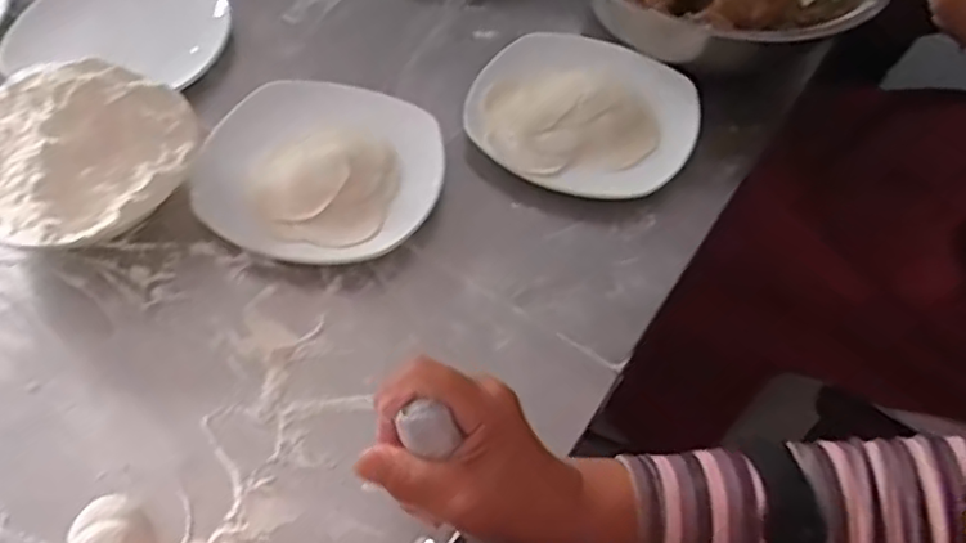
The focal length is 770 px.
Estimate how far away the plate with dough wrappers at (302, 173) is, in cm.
58.7
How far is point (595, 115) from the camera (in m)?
0.634
